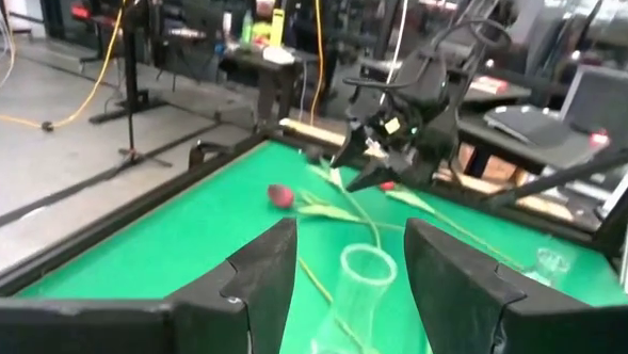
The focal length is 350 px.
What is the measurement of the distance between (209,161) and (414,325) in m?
0.45

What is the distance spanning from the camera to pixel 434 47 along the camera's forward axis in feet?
1.55

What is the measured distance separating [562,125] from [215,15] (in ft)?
6.93

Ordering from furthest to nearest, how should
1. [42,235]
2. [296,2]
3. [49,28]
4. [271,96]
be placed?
[49,28]
[296,2]
[271,96]
[42,235]

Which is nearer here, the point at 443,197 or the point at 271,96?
the point at 443,197

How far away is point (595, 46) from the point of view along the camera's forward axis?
2889 mm

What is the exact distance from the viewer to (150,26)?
2.15 metres

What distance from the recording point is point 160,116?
3.04m

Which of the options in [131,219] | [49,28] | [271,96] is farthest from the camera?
[49,28]

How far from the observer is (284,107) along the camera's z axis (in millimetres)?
2433

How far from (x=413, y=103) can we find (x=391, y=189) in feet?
0.87

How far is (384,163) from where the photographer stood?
1.677 ft

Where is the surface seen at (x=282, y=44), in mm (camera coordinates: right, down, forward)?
(-228, -954, 2473)

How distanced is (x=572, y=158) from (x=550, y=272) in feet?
2.43

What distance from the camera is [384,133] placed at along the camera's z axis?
0.51 meters

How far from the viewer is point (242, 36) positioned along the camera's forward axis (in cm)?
234.3

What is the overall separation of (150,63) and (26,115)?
150.1 cm

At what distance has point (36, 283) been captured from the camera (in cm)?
37.0

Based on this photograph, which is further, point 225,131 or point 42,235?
point 225,131

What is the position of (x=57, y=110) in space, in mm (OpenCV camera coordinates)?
(-2027, -527, 2730)

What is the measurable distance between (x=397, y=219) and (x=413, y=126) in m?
0.19

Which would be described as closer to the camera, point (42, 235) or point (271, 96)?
point (42, 235)

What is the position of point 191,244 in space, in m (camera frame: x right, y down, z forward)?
(-0.164, 0.091, 0.466)
